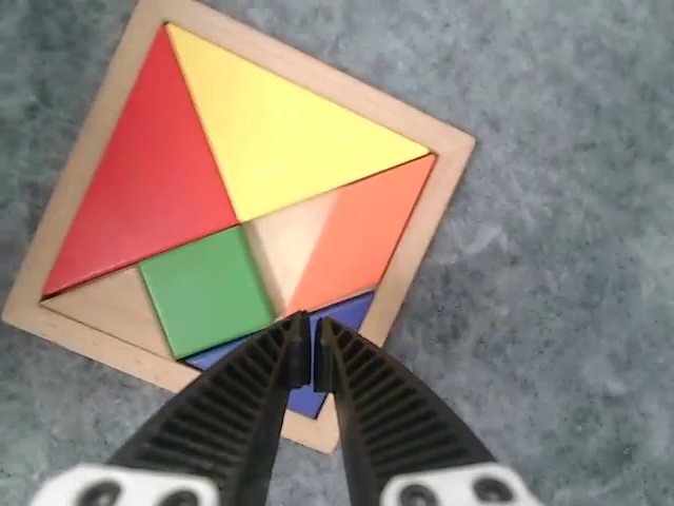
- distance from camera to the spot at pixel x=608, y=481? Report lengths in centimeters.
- 18.4 cm
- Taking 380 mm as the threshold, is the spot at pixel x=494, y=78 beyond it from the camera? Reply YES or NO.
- NO
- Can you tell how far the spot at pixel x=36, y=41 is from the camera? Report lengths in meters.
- 0.170 m
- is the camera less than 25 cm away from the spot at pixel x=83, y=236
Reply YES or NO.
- YES
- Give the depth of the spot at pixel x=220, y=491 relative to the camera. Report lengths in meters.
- 0.074 m
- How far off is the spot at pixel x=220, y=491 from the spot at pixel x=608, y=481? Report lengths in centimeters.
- 17.3 cm
